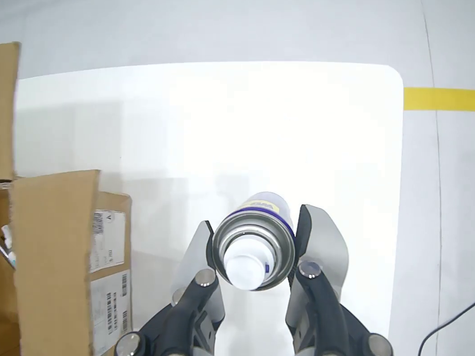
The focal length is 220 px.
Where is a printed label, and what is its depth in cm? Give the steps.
Location: (107, 249)
Edge pixels: (107, 267), (108, 211)
Size in pixels = √((108 − 107)² + (267 − 211)²) = 56 px
True size ≈ 7.4 cm
Depth = focal length × true size / size in pixels = 220 × 7.4 / 56 = 29.1 cm
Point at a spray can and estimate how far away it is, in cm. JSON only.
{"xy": [253, 241], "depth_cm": 9.2}
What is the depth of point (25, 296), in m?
0.182
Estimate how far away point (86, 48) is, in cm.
96.7
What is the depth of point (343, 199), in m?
0.311
